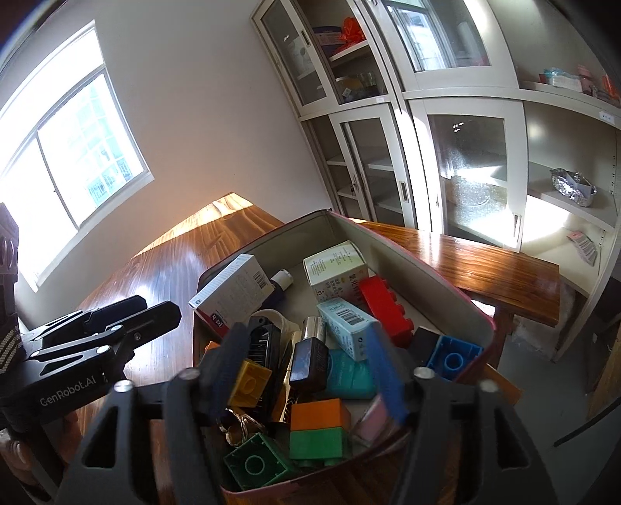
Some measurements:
which of the red block at x=384, y=307 and the pink tin box at x=446, y=288 does the camera see from farther away
red block

Looking at this photo, what's the depth of the dark lipstick at x=308, y=359? I need it in centimetres. Digits only.
15.3

Between the white carton at x=233, y=295 and the light blue carton at x=347, y=328, which is further from where the shot was taken?
white carton

The yellow-green carton at x=335, y=268 and pixel x=295, y=72: which of them is farther from the lens?
pixel x=295, y=72

